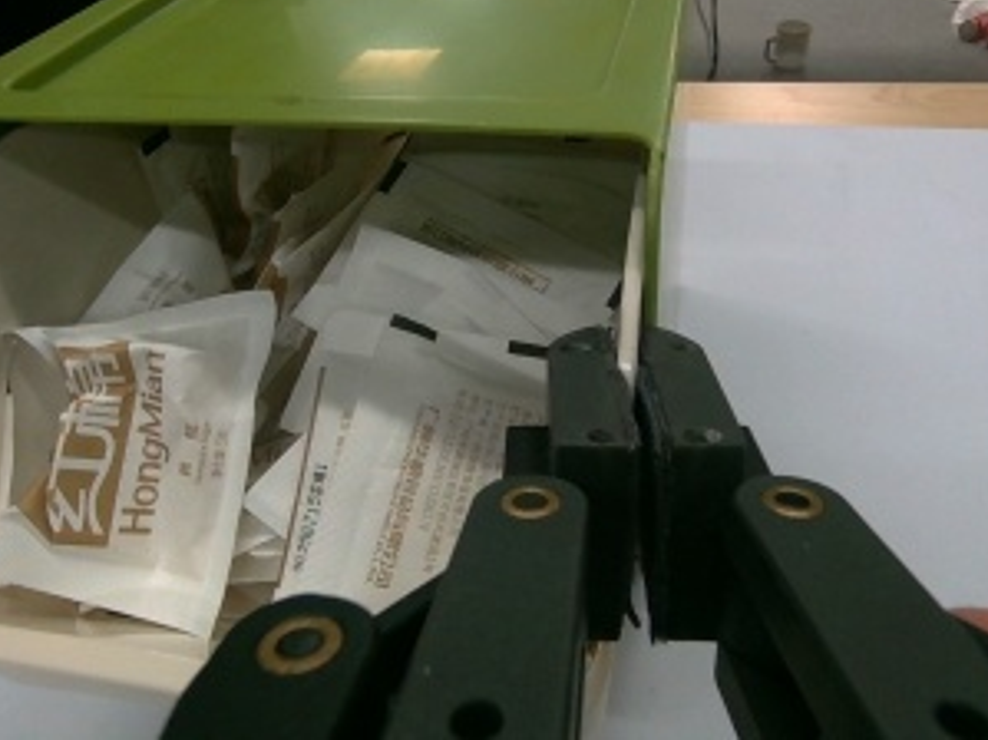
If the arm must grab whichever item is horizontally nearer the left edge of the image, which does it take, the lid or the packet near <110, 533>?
the packet
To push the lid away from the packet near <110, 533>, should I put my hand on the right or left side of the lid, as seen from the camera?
left
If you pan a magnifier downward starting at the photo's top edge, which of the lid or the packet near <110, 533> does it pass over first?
the lid
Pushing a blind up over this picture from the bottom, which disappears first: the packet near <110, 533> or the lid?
the packet
